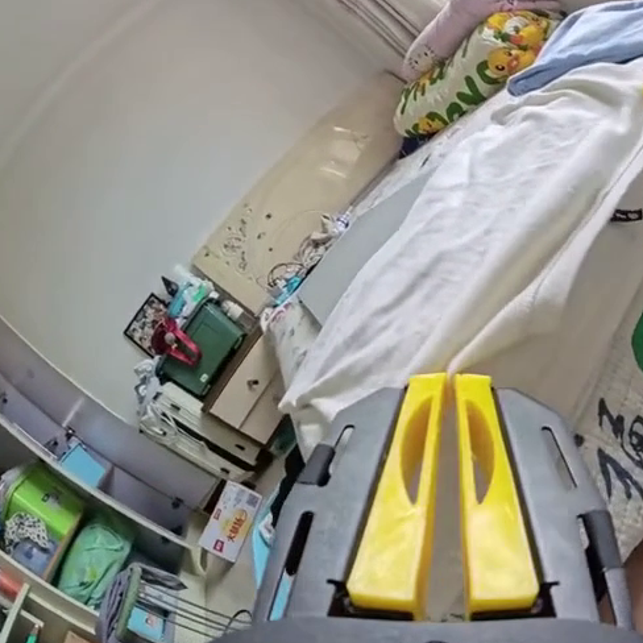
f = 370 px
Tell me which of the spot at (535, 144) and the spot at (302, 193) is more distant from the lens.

spot at (302, 193)

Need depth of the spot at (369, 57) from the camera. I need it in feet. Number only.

11.4

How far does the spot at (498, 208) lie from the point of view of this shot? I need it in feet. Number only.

1.3

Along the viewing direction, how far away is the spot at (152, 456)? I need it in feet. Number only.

11.0

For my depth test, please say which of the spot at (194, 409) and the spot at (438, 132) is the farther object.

spot at (194, 409)

